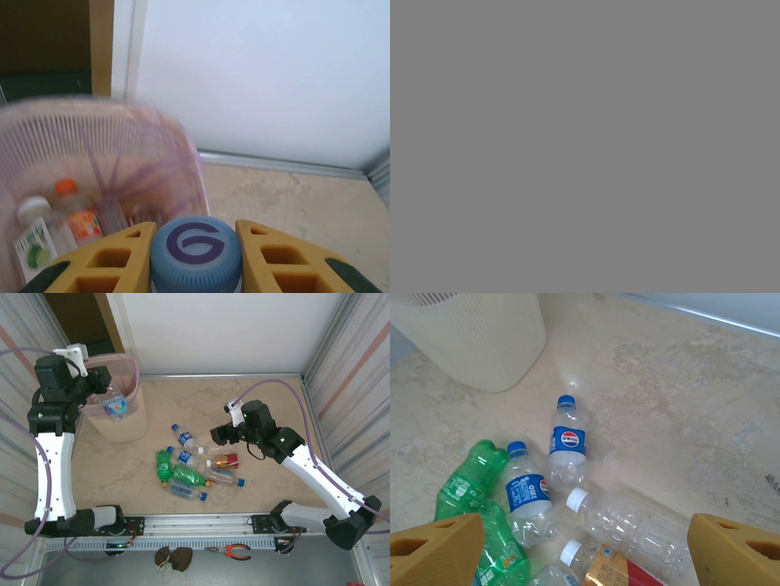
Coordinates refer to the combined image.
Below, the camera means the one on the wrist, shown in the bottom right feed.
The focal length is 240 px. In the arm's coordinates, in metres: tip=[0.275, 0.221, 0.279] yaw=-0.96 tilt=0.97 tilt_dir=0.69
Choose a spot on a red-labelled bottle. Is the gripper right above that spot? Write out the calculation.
Red-labelled bottle: at (612, 574)
Where the gripper would land: (608, 554)
Offset right in the picture ~ 0.004 m
Offset up in the picture ~ -0.020 m
Picture right, in the arm's axes = (cos(yaw), sin(yaw)) = (cos(-0.96), sin(-0.96)) = (0.574, -0.819)
Picture up, in the arm's axes = (-sin(yaw), cos(yaw)) = (0.819, 0.574)
Move = offset right * picture right + offset up * picture up = 0.004 * (0.574, -0.819) + (-0.020) * (0.819, 0.574) = (-0.014, -0.015) m
Target = tip + move = (0.275, 0.221) + (-0.014, -0.015) = (0.261, 0.206) m
Distance to move = sqrt((-0.014)**2 + (-0.015)**2) = 0.021 m
Lined up (within 0.02 m)? 0.021 >= 0.02, so no
